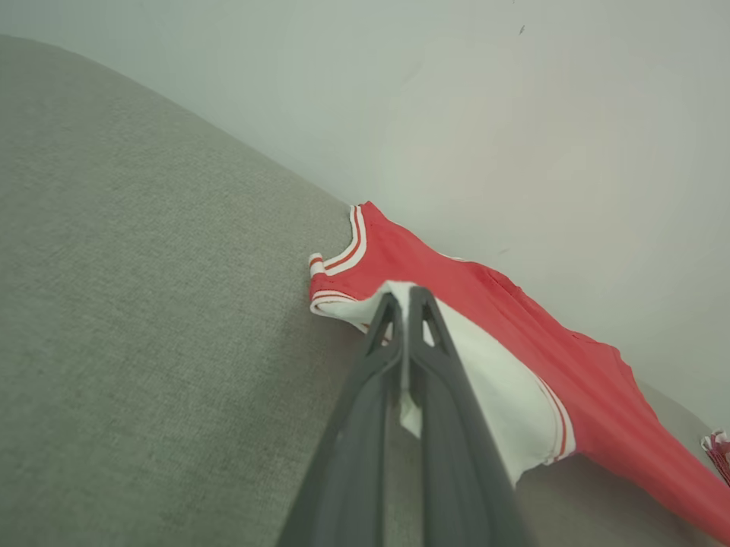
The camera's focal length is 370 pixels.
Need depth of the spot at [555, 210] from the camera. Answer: 0.537 m.
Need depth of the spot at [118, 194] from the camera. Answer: 0.238 m.
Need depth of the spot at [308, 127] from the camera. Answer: 0.527 m.
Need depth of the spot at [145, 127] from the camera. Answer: 0.315 m.
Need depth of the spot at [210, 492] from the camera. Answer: 0.146 m.
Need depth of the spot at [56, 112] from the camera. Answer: 0.276 m.
